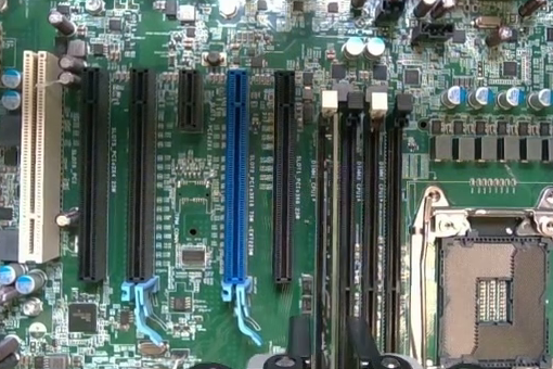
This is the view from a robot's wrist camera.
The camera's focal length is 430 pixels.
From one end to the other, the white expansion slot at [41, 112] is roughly 9 centimeters.
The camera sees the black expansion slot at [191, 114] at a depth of 18 centimeters.
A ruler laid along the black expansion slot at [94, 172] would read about 9 centimeters.
